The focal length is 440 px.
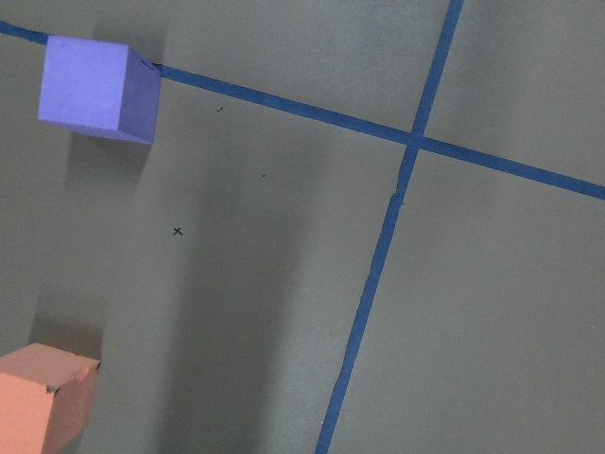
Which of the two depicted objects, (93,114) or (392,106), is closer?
(93,114)

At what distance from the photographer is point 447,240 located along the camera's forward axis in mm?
354

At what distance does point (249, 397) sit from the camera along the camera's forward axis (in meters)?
0.367

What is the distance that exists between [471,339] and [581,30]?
0.261 m

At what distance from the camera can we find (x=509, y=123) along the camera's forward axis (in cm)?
34.9

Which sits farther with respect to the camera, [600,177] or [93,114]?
[600,177]

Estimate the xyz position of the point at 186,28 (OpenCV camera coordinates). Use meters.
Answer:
(-0.096, -0.163, 0.360)

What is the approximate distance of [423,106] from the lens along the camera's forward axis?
352 millimetres

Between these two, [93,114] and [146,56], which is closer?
[93,114]

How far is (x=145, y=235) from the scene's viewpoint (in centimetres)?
36.7

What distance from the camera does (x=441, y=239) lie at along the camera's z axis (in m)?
0.355

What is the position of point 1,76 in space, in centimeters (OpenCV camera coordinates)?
(-25.7, -12.7, 37.0)

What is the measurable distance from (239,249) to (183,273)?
0.170 feet

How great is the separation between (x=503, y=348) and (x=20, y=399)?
14.49 inches

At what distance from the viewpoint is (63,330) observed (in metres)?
0.373

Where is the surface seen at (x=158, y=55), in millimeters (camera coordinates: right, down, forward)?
(-120, -141, 362)

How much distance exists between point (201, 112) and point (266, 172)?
7.3 cm

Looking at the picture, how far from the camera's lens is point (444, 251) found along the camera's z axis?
1.164 feet

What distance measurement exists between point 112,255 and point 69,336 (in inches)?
3.14

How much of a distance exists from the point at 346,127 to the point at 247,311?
17.3cm

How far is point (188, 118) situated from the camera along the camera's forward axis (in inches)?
14.27
